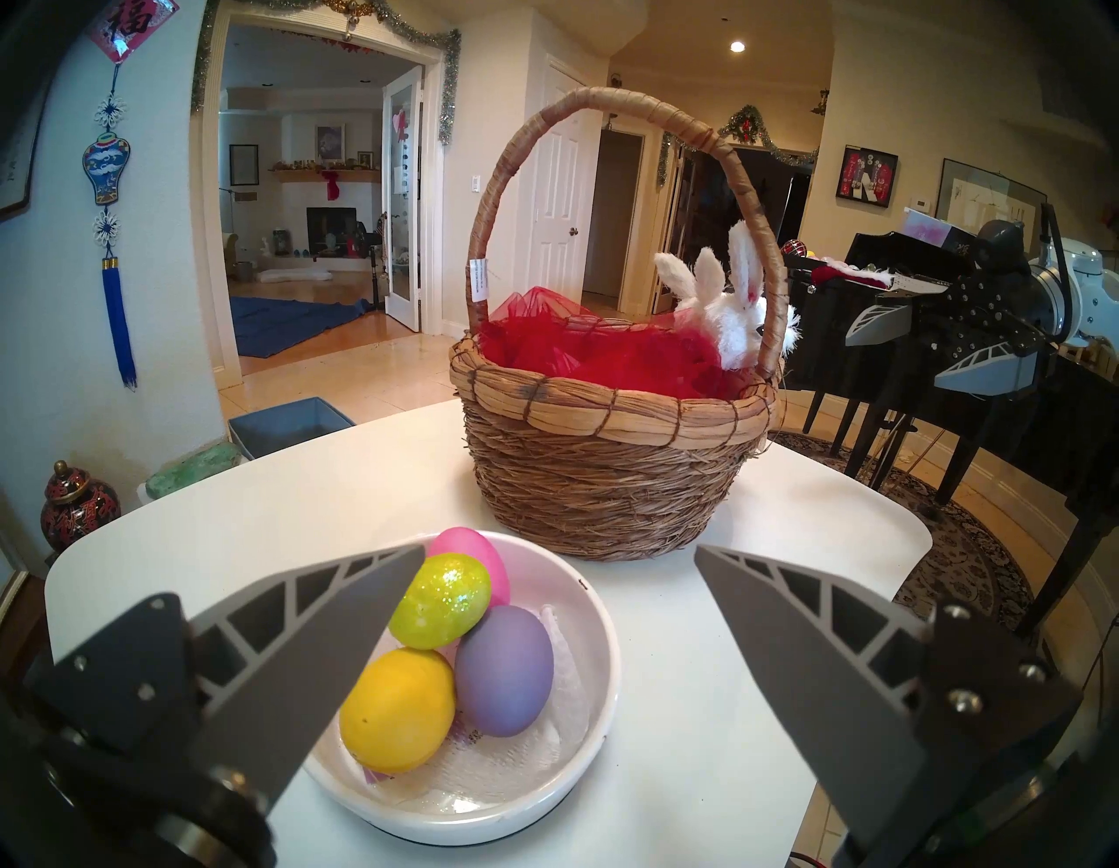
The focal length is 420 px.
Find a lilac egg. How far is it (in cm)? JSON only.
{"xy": [503, 664], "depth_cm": 15.7}
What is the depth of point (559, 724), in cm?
17.4
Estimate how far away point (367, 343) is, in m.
3.124
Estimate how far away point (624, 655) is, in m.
0.229
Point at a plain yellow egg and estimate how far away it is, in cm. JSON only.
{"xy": [398, 712], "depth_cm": 13.5}
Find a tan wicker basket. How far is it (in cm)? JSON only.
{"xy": [596, 471], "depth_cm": 24.6}
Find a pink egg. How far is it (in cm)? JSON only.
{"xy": [456, 540], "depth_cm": 20.4}
